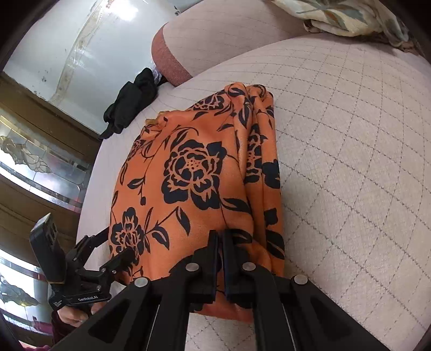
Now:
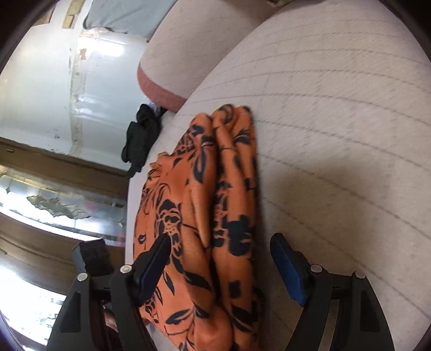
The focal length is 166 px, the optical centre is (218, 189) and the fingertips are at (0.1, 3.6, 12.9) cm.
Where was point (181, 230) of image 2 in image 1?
[217, 163]
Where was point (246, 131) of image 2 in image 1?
[272, 109]
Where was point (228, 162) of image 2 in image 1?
[263, 122]
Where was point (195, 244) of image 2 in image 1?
[238, 174]
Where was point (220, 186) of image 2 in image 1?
[252, 138]
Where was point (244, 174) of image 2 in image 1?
[273, 135]
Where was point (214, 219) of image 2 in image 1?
[247, 161]
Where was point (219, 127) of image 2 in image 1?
[256, 96]
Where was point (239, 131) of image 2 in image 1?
[268, 106]
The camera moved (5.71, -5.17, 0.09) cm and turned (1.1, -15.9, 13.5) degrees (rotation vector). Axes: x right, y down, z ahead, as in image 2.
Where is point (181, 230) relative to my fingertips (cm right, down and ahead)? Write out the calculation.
Same point in image 1: (217, 163)
Lens distortion: small
Without the rotation = (217, 163) rotated by (-1.1, 15.9, -13.5) degrees = (258, 161)
Shift in x = 258 - 181 = 77 px
Pixels from centre = 258 - 218 = 40 px
Depth = (focal length * move right - pixels from centre * move ahead) / shift = (166 * 5.71 - 40 * 0.09) / 77 = (947.86 - 3.6) / 77 = 944.26 / 77 = 12.3 cm
Right of the camera ~ -2.8 cm
Down from the camera ~ 3.2 cm
From the fingertips = (right, down, depth) - fingertips = (-2.8, 3.2, 12.3) - (0.1, 3.6, 12.9) = (-2.9, -0.4, -0.6) cm
Between the fingers? maybe
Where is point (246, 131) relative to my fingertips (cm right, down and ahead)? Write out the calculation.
Same point in image 1: (272, 109)
Lens distortion: large, but it mostly cancels out here
Without the rotation = (272, 109) rotated by (-1.1, 15.9, -13.5) degrees = (304, 86)
Shift in x = 304 - 246 = 58 px
Pixels from centre = 304 - 218 = 86 px
Depth = (focal length * move right - pixels from centre * move ahead) / shift = (166 * 5.71 - 86 * 0.09) / 58 = (947.86 - 7.74) / 58 = 940.12 / 58 = 16.2 cm
Right of the camera ~ 2.9 cm
Down from the camera ~ -5.9 cm
From the fingertips = (right, down, depth) - fingertips = (2.9, -5.9, 16.2) - (0.1, 3.6, 12.9) = (2.8, -9.5, 3.3) cm
Between the fingers? no
